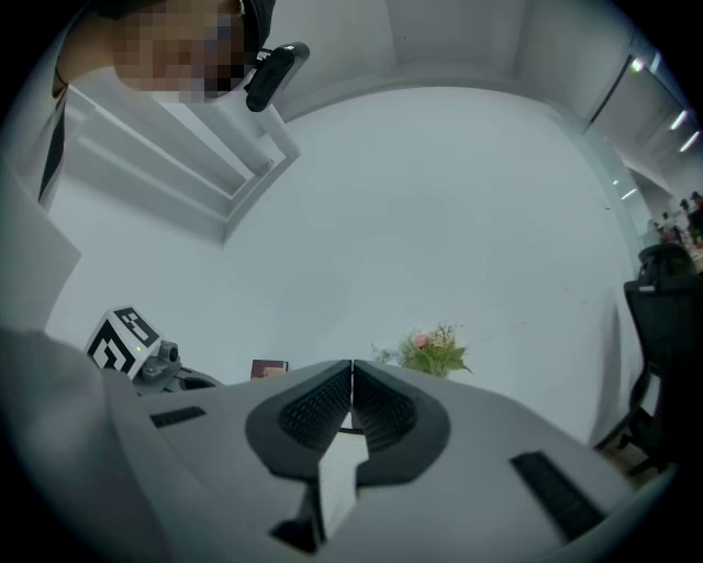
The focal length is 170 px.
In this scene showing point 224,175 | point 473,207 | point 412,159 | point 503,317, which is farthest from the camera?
point 224,175

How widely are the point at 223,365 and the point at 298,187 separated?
83.7 cm

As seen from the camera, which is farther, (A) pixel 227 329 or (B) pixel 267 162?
(B) pixel 267 162

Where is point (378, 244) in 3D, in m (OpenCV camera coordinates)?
(0.086, -0.102, 0.509)

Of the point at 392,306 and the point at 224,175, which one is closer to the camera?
the point at 392,306

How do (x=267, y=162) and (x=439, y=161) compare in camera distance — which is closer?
(x=439, y=161)

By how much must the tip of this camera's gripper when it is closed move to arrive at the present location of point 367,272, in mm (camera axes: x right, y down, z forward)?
(58, -68, 395)

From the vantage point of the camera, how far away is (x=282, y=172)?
70.8 cm

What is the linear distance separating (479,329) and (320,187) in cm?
73.4

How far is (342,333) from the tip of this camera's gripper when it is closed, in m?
0.396

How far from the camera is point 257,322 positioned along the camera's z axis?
562 millimetres

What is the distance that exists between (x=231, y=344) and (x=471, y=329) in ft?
2.809

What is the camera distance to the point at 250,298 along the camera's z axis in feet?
1.941

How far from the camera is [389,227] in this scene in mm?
510

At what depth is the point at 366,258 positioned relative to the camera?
20.09 inches

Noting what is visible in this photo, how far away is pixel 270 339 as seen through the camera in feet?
1.758

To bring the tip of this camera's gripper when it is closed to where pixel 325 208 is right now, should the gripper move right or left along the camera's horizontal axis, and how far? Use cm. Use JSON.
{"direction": "left", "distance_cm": 8.6}

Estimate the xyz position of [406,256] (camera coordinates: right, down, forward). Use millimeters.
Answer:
(168, -61, 479)

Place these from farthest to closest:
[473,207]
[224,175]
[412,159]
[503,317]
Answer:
[224,175] > [412,159] > [473,207] > [503,317]

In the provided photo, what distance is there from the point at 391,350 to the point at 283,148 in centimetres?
94.9

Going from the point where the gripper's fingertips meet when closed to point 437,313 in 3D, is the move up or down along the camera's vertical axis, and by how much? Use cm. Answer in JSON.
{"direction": "down", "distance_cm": 4.9}

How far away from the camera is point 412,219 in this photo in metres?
0.494

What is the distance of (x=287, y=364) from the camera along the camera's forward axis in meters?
0.494

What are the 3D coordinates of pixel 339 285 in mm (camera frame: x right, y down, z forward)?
(-34, 25, 515)

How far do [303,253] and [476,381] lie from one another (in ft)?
2.207

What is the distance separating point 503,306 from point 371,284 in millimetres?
395

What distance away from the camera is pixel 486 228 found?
0.420m
